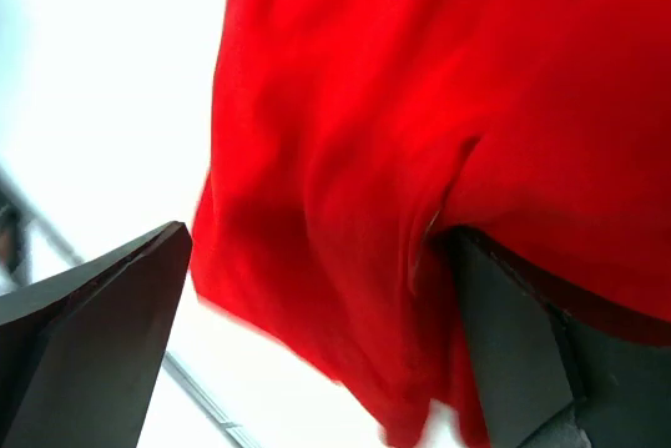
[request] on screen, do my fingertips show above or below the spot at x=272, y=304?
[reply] Above.
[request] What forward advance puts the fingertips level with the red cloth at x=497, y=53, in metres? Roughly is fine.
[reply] 0.02 metres.
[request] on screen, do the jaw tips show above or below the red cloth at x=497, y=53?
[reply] Below.
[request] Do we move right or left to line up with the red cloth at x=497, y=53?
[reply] Right.
